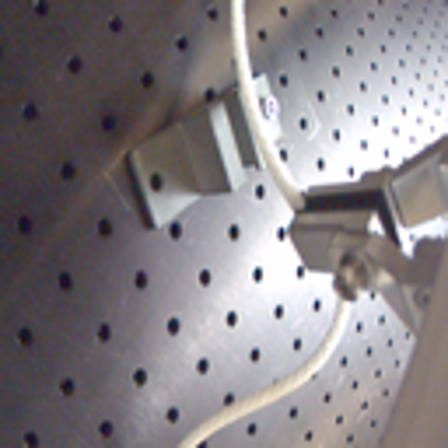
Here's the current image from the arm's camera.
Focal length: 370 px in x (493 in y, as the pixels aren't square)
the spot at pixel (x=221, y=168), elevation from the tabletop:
1.0 inches
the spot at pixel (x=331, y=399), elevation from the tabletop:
0.0 inches
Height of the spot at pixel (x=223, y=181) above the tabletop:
0.9 inches
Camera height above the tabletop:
6.0 inches
